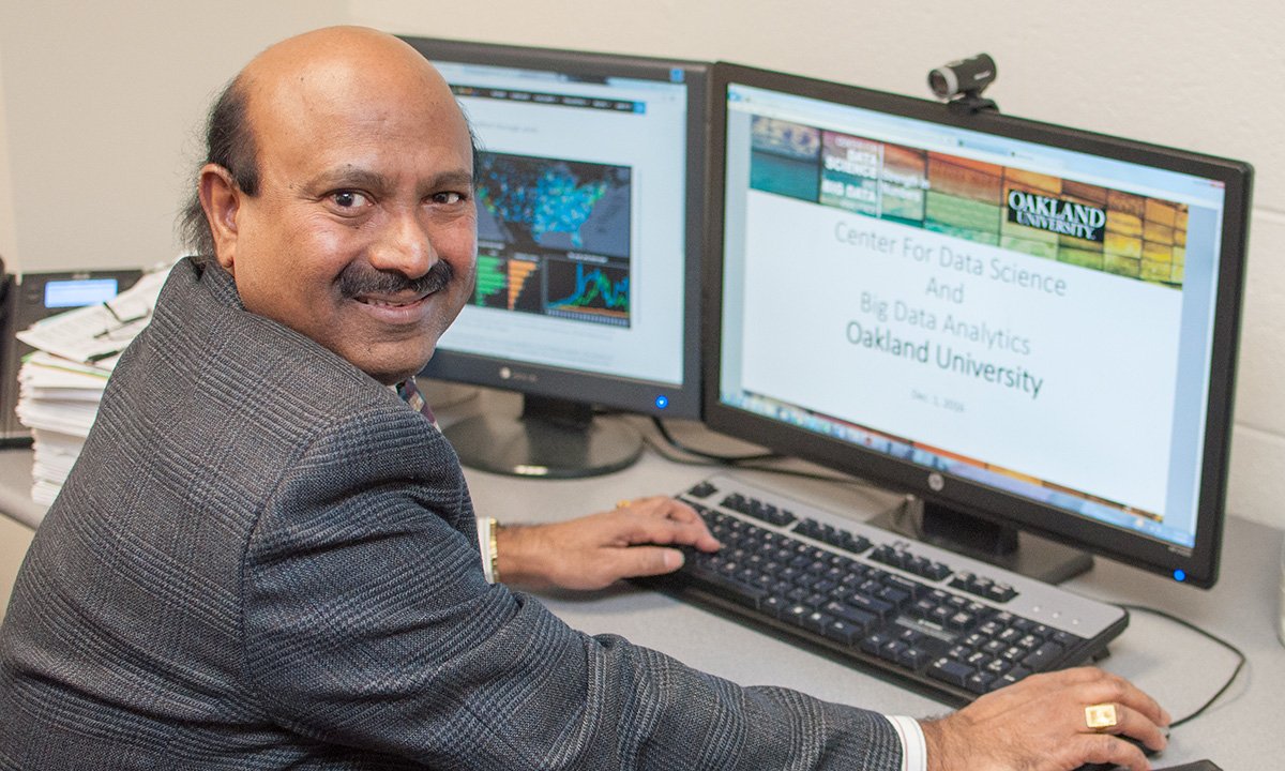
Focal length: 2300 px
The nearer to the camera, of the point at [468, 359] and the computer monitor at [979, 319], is the computer monitor at [979, 319].
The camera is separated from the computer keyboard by 5.7 ft.
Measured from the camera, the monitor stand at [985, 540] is 6.1 ft away.
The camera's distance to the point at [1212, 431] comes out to 5.5 ft.
